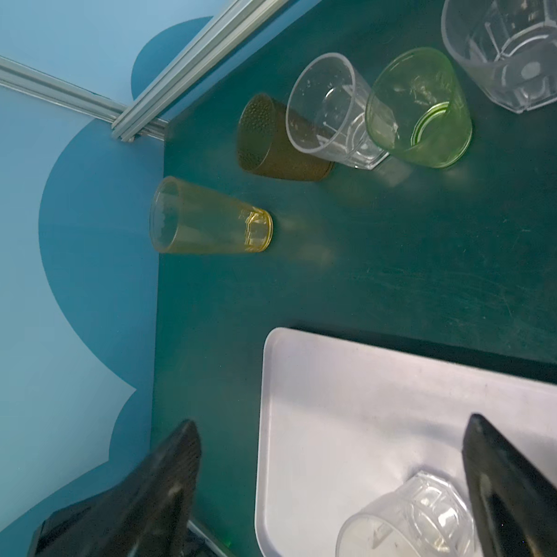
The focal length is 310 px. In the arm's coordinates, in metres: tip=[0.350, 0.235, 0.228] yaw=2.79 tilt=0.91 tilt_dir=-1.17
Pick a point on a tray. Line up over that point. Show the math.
Tray: at (366, 412)
Where the gripper would land: (495, 352)
Gap right in the picture ≈ -0.126 m
Gap up in the picture ≈ -0.068 m
Picture right, in the arm's axes = (cos(yaw), sin(yaw)) = (cos(2.79), sin(2.79)) = (-0.939, 0.344)
Picture up, in the arm's axes = (-sin(yaw), cos(yaw)) = (-0.344, -0.939)
Move = gap right * picture right + gap up * picture up = -0.126 * (-0.939, 0.344) + (-0.068) * (-0.344, -0.939) = (0.142, 0.021) m
Goal = tip + move = (0.350, 0.235) + (0.142, 0.021) = (0.492, 0.256) m
Length of the move = sqrt(0.142^2 + 0.021^2) = 0.144 m
Already lined up (within 0.02 m)? 0.144 >= 0.02, so no
